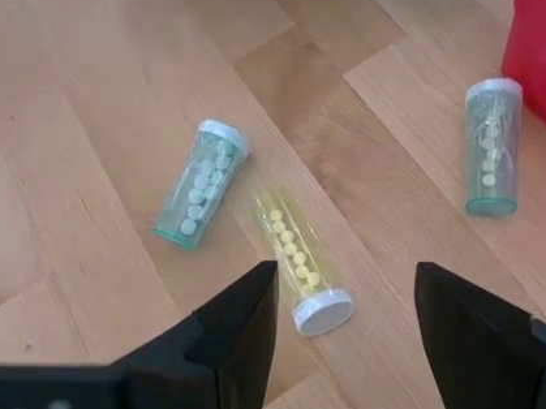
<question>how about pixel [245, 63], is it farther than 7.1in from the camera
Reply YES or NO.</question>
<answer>YES</answer>
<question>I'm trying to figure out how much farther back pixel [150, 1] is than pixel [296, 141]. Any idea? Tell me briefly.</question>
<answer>It's 2.4in deeper.</answer>
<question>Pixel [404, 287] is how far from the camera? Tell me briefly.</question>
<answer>Its depth is about 7.5in.</answer>
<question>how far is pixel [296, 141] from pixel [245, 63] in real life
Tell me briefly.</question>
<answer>Around 2.6in.</answer>
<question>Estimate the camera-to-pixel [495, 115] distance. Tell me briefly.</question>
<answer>The depth is 7.6in.</answer>
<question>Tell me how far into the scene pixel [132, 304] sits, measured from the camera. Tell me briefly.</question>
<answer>I'd say 8.3in.</answer>
